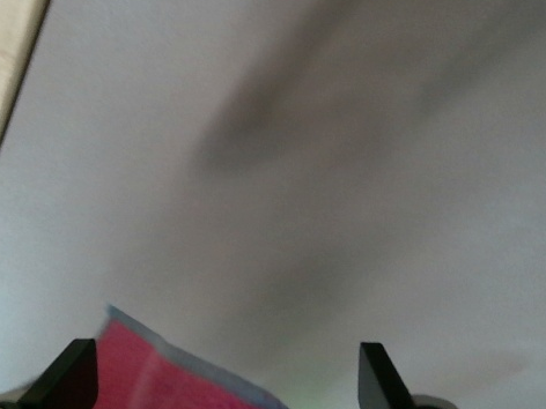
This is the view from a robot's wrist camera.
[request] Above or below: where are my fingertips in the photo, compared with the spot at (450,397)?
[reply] In the photo, the fingertips are above the spot at (450,397).
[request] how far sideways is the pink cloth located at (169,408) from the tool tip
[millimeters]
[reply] About 26 mm left.
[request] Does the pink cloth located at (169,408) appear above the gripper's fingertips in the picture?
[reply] No.
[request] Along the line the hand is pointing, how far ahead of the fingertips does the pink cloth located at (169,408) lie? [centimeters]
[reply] Roughly 1.3 cm ahead of the tips.
